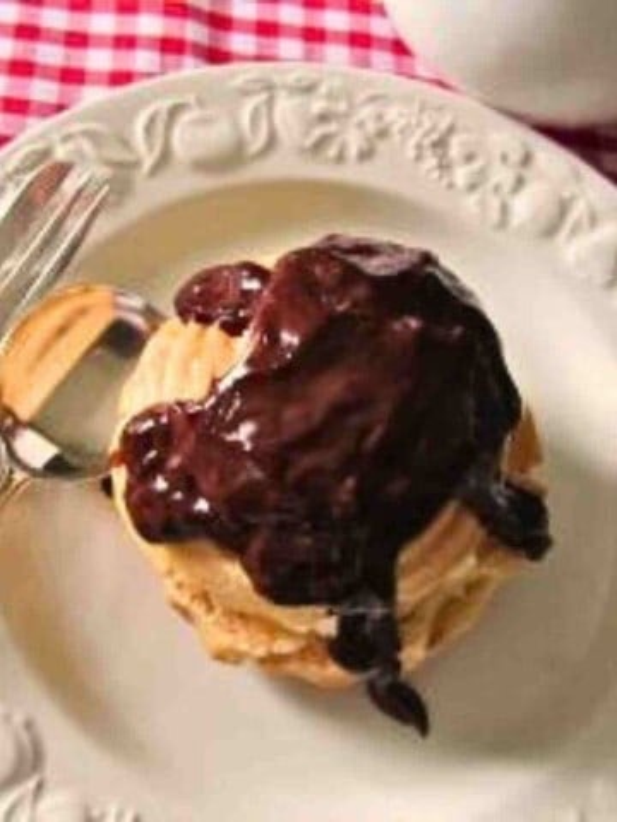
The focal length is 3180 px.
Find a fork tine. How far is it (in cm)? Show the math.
Location: (64, 249)
Edge pixels: (16, 314), (108, 182)
Size in the image = sqrt((108 - 16)**2 + (314 - 182)**2) = 161 px
Physical size ~ 3.8 cm
Distance from the camera = focal length * physical size / size in the image = 3180 * 3.8 / 161 = 75.1 cm
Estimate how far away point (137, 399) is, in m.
0.72
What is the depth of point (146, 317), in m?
0.75
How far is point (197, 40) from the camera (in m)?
0.82
